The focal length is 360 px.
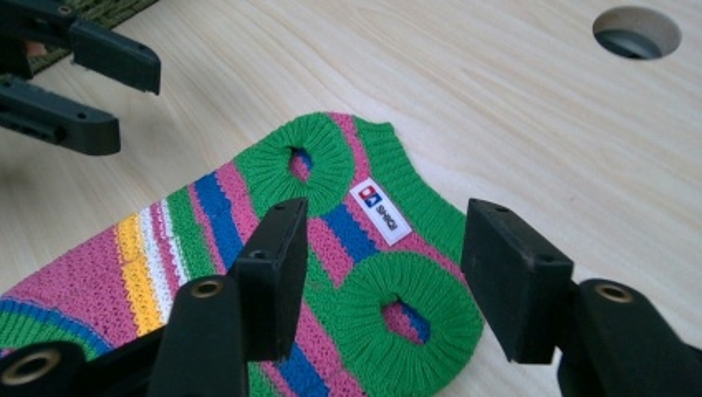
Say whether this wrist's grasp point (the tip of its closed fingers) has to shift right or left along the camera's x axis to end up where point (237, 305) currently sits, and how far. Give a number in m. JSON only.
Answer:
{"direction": "left", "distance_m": 0.029}

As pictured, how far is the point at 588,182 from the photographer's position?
0.191 m

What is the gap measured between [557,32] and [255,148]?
0.212 metres

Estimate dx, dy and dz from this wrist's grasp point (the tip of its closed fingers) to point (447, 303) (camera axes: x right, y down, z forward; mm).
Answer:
(36, 42, 54)

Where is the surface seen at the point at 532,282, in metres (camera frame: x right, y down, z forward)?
(0.036, 0.016, 0.070)

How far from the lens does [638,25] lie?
241mm

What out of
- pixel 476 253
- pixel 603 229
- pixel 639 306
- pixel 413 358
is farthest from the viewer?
pixel 603 229

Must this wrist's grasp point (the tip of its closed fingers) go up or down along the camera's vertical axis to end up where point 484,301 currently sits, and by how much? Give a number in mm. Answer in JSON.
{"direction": "down", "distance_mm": 19}

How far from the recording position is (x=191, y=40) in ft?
0.925

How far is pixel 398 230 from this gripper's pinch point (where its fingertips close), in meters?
0.075

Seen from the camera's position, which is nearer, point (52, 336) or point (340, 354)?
point (340, 354)

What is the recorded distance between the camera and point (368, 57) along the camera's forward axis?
249 millimetres

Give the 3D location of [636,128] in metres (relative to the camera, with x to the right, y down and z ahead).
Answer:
(0.161, -0.040, 0.201)

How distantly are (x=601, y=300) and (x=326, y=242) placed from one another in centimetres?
13.7

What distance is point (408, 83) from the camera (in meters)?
0.235

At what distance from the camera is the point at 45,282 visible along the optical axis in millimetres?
197

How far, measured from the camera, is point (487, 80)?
22.9 centimetres

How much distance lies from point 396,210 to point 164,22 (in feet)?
0.846

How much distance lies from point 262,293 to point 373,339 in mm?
105

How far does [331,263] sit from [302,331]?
0.035 meters

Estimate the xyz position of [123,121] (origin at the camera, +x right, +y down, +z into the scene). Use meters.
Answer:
(-0.162, -0.055, 0.254)

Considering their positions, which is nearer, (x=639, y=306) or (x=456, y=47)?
(x=639, y=306)

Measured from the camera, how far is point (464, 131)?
0.704ft

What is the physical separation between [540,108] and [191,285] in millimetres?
217

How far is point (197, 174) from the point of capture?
8.88 inches

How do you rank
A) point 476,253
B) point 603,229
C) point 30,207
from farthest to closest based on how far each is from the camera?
point 30,207, point 603,229, point 476,253

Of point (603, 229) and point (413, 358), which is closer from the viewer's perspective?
point (413, 358)
